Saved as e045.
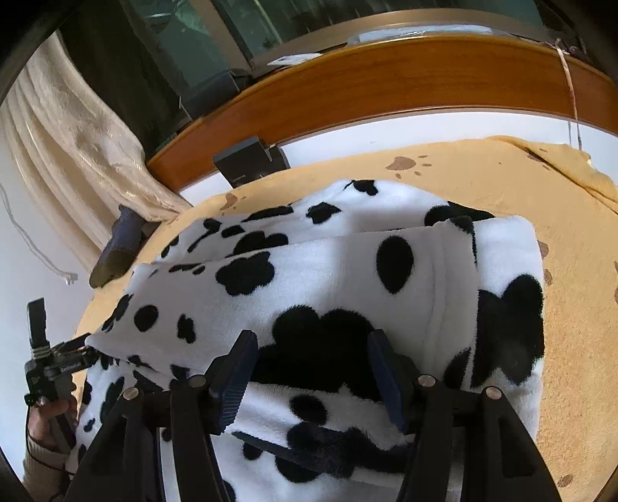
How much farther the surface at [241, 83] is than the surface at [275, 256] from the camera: 5 inches.
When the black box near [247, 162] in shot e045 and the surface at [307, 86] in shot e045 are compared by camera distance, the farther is the black box near [247, 162] in shot e045.
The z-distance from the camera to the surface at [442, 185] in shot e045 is 9 inches.
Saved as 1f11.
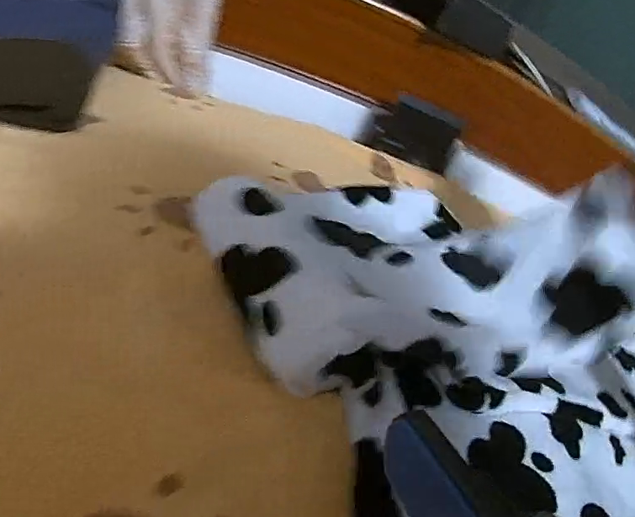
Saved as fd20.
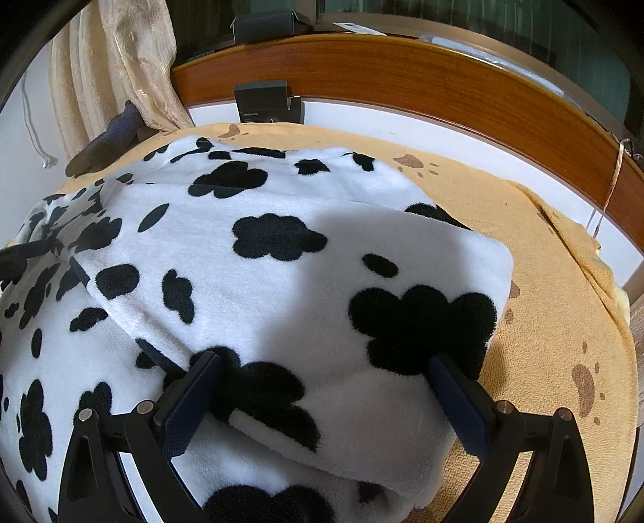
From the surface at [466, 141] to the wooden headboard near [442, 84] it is 4 inches.
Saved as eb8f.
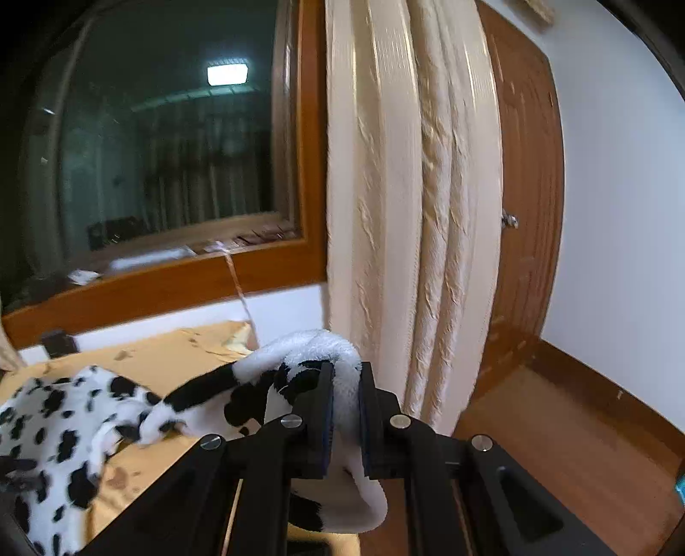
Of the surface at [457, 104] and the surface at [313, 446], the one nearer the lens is the surface at [313, 446].
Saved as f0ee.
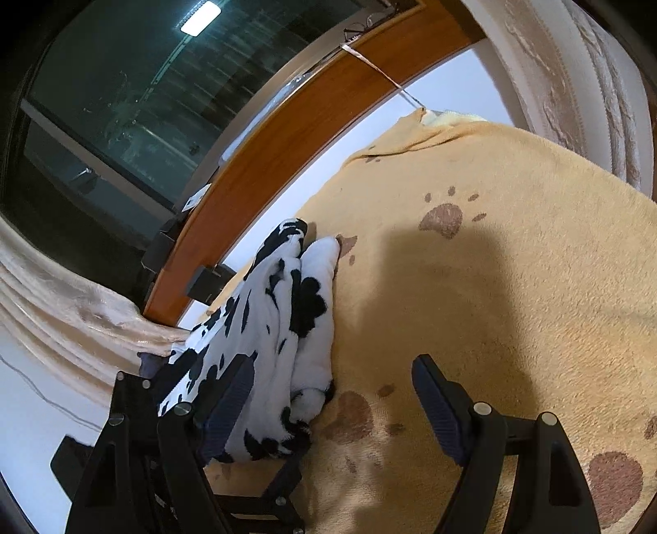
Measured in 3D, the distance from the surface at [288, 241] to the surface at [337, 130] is 9 inches.
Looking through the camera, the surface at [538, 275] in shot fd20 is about 6 inches away.
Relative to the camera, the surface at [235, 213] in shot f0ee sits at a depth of 18 inches.
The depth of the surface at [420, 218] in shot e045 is 7 inches.
